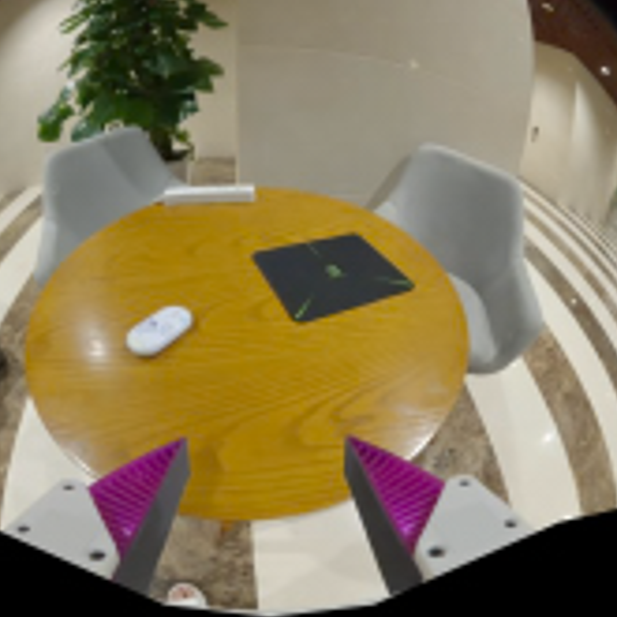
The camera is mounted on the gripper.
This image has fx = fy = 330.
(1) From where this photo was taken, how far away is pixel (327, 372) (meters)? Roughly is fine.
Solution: 0.43 m.
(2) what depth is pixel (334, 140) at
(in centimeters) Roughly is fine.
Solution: 116 cm.
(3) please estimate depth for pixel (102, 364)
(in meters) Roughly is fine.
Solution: 0.39 m.
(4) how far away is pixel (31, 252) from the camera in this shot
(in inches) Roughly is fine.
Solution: 72 in.
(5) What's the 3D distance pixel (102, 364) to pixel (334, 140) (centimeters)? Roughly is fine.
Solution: 114 cm.
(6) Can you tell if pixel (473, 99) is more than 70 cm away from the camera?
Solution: Yes.
